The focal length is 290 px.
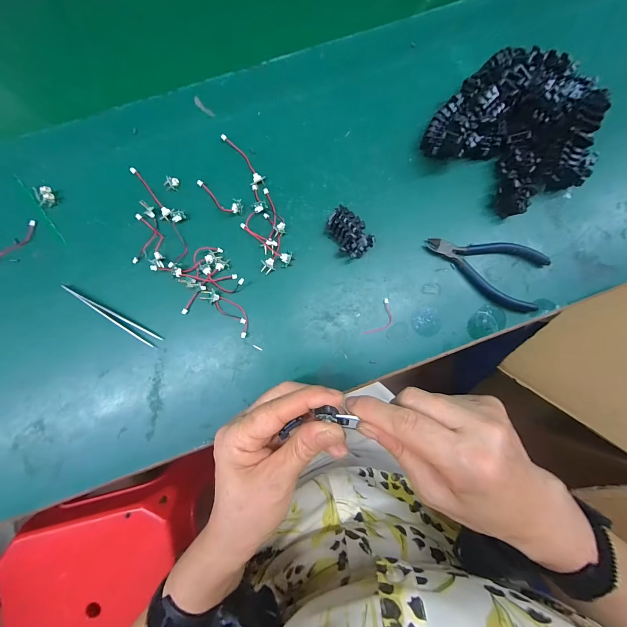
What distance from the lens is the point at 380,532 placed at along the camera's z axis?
29.1cm

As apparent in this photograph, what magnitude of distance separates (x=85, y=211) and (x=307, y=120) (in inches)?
9.46

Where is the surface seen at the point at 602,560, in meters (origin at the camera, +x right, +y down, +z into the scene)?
(0.197, 0.168, 0.201)

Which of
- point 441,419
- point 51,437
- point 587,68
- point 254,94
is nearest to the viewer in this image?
point 441,419

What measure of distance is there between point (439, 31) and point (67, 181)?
0.43m

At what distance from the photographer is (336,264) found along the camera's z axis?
29.0 cm

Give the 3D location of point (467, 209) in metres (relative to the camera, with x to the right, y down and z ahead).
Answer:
(0.157, -0.106, 0.300)

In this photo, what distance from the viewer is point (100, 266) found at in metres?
0.29

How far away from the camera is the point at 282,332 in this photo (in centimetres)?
28.3

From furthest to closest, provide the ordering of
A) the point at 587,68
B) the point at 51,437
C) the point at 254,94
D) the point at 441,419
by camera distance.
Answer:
the point at 587,68 → the point at 254,94 → the point at 51,437 → the point at 441,419

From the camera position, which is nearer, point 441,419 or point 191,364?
point 441,419

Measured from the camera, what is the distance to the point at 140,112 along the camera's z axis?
1.013ft

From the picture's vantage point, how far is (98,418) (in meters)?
0.27

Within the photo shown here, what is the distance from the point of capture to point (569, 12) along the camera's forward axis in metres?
0.37

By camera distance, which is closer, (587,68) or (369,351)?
(369,351)

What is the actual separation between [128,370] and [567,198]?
47.1cm

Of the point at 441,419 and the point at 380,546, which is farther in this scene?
the point at 380,546

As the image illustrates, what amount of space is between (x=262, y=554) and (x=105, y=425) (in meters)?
0.22

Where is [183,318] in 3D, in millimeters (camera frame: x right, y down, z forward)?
(-123, 4, 280)

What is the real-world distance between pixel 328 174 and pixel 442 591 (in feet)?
1.12

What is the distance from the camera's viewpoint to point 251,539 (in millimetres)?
198

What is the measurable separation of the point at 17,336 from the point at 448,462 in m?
0.37

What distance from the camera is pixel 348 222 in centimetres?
27.5
